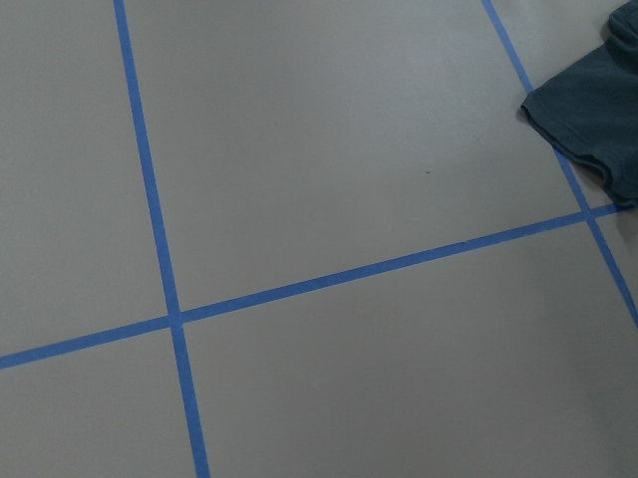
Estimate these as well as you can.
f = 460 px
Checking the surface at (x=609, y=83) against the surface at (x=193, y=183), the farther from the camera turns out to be the surface at (x=609, y=83).
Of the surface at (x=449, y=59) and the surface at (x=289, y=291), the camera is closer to the surface at (x=289, y=291).
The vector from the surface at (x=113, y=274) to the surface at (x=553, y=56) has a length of 0.513 m.
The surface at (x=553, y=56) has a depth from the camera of 0.518 m.
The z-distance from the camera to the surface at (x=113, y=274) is 0.398 m.
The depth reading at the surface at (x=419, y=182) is 0.452 m.
